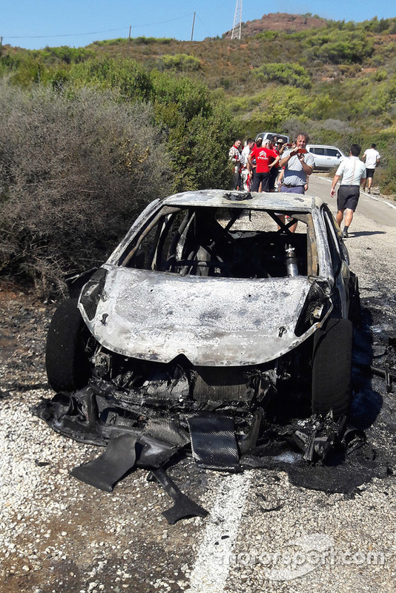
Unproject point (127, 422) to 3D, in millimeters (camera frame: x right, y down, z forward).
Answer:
(-484, 859, 4047)

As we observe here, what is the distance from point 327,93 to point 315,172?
104 ft

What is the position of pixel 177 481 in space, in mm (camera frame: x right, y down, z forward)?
(-126, 1147, 3670)

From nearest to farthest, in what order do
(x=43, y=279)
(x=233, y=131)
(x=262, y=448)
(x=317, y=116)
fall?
(x=262, y=448) → (x=43, y=279) → (x=233, y=131) → (x=317, y=116)

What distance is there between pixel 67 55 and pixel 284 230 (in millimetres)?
59764

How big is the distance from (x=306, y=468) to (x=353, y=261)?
712 cm

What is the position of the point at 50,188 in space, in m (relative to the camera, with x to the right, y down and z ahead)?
(-1.79, -1.31, 7.16)

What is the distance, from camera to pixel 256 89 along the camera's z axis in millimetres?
65750

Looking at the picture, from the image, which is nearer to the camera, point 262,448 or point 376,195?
point 262,448

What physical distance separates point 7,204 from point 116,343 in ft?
11.9

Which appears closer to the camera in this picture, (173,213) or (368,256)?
(173,213)

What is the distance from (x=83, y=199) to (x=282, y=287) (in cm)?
371

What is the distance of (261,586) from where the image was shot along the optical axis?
279 cm

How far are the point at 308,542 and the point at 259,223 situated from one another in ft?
32.2

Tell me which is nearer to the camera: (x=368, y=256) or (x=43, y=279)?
(x=43, y=279)

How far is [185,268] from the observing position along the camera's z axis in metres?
5.88

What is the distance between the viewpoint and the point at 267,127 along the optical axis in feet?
144

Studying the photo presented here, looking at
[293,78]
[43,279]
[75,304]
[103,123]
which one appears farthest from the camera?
[293,78]

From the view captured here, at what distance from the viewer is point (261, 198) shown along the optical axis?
556cm

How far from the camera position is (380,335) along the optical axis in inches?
253

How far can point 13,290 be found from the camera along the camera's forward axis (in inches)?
284

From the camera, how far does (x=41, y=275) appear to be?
713 cm

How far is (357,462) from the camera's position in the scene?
391cm
